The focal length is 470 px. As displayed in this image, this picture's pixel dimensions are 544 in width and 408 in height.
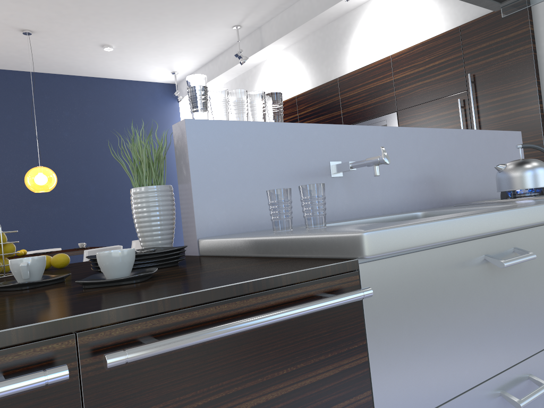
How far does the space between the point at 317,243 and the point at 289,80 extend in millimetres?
5669

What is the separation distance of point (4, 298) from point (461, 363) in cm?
101

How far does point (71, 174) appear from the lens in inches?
291

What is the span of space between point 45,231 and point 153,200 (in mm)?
6296

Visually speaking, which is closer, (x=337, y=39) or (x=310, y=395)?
(x=310, y=395)

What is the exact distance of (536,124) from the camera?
3.83 metres

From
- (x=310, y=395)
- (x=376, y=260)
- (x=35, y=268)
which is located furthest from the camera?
(x=35, y=268)

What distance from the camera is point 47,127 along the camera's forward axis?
7.22 meters

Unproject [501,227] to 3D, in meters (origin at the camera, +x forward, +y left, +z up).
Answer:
(1.23, -0.60, -0.06)

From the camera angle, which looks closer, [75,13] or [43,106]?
[75,13]

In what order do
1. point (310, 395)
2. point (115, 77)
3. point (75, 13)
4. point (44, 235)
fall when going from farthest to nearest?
point (115, 77) → point (44, 235) → point (75, 13) → point (310, 395)

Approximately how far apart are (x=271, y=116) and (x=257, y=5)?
14.6 ft

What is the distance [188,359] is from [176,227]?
7.77 meters

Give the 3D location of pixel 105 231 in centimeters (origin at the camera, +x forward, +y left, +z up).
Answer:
(760, 269, -45)

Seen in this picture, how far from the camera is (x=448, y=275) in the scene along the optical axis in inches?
44.1

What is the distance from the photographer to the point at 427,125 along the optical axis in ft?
15.3

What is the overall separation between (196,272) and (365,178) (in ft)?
3.83

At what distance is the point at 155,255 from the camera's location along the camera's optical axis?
1.18 m

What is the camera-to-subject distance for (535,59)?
3.82m

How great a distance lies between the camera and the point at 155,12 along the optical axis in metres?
5.61

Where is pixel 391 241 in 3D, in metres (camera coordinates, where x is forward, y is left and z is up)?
(0.97, -0.25, -0.08)

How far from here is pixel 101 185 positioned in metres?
7.63

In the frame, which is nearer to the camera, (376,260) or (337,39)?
(376,260)
